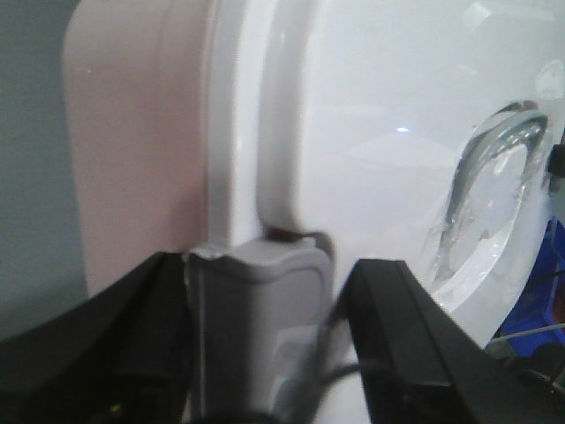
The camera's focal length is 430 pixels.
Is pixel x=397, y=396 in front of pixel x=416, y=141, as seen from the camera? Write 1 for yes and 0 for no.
1

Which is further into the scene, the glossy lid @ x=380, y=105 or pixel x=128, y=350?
I think the glossy lid @ x=380, y=105.

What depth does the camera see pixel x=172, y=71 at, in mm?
The camera is 88 millimetres from pixel x=172, y=71.

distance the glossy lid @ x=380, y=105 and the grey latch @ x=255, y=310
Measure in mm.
It's about 56 millimetres.

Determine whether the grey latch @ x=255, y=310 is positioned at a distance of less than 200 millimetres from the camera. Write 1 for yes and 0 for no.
1

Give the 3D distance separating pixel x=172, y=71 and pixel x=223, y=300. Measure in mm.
approx 49 millimetres

